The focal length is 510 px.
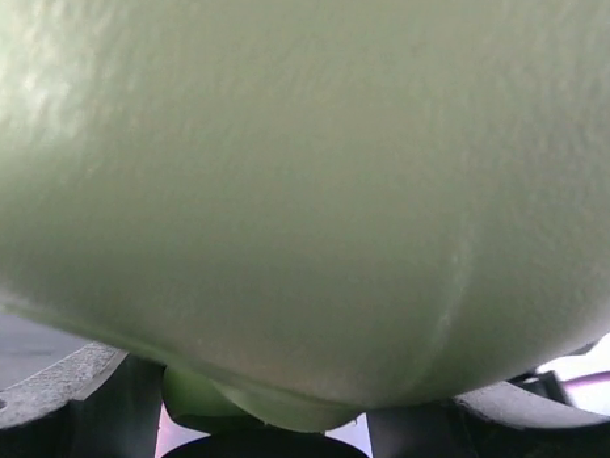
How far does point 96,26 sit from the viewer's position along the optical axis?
0.04 metres

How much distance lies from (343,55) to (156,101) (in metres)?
0.02

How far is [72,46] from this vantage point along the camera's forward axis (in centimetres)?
4.1

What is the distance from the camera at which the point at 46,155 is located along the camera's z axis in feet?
0.15

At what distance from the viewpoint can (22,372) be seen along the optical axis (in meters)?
0.40

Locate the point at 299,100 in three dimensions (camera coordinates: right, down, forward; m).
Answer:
(0.000, -0.011, 0.043)

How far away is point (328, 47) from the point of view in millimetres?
42

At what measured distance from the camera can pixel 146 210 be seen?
0.156 ft

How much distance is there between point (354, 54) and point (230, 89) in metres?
0.01

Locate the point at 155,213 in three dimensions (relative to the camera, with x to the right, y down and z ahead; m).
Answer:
(-0.014, -0.001, 0.048)

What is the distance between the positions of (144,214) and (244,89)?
0.01 meters

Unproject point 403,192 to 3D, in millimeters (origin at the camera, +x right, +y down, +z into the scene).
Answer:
(9, -3, 47)

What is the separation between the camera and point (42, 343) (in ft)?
1.25

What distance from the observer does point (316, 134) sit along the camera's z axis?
0.04 meters

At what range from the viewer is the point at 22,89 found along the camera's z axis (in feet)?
0.14
